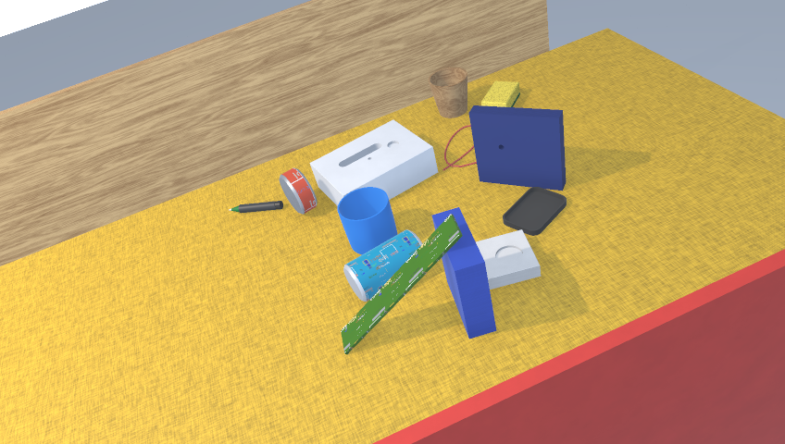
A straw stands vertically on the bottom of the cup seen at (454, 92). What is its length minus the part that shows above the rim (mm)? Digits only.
79
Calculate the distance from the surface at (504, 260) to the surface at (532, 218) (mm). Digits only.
121
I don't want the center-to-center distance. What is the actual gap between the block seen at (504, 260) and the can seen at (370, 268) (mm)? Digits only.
65
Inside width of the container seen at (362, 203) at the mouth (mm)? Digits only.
82
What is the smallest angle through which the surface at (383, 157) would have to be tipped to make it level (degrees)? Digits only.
0
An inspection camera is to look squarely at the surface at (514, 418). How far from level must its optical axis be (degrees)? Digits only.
0
